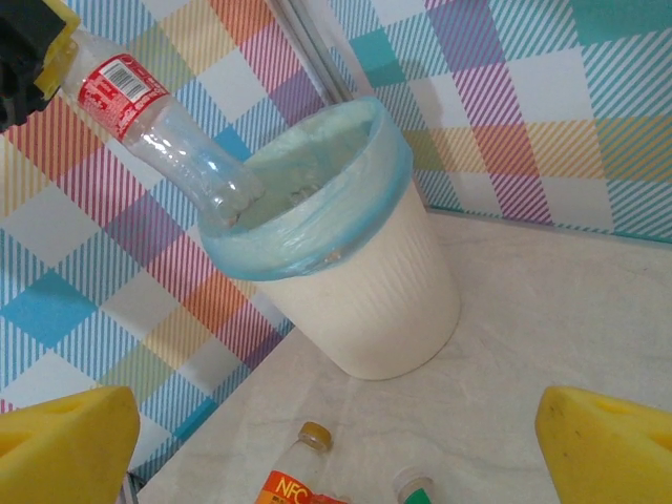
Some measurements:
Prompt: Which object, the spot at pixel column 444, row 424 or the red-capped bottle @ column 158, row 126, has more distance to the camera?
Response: spot at pixel column 444, row 424

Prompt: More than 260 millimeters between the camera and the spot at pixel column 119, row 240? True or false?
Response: True.

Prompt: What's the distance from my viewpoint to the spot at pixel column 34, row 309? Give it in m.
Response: 0.586

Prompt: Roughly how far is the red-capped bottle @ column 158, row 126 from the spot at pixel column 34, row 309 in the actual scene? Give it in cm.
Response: 41.7

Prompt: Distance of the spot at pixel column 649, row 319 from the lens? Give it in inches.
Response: 17.5

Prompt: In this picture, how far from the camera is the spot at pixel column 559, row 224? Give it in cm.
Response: 62.8

